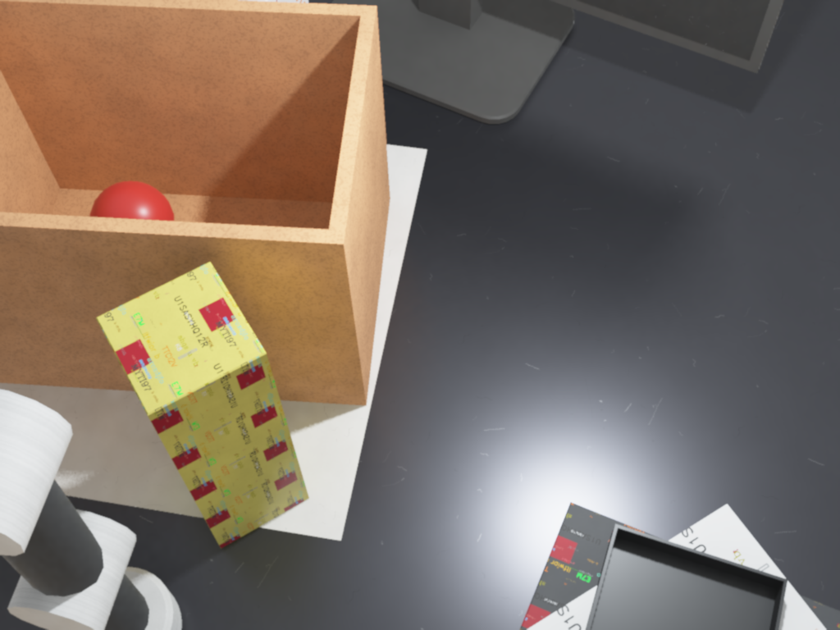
Between the box near (210,400) and the surface at (326,179), what's the distance? Use millimeters. Roughly is fine. Just the number.

337

Between the surface at (456,369) and the surface at (106,171), what's the distance? Use millimeters. Roughly is fine. Just the number.

346

Between the surface at (788,267) and the surface at (211,445), what's the distance? Use millimeters. Roughly is fine. Just the number.

508

Between the surface at (384,219) and the surface at (576,47), what's the distance? Use millimeters. Roughly is fine. Just the number.

282

Determine the additional camera distance of the surface at (576,47) over the box near (210,400). Use millimeters. Roughly is fine. Just the number.

413

Is the surface at (211,445) or is the surface at (384,219) the farther one from the camera?

surface at (384,219)

What's the z-distance of the surface at (456,369) from the camera? Use millimeters. Roughly is fine. Just the number.

843

Find the depth of the surface at (106,171). Use millimeters. Roughly is fine. Just the number.

912

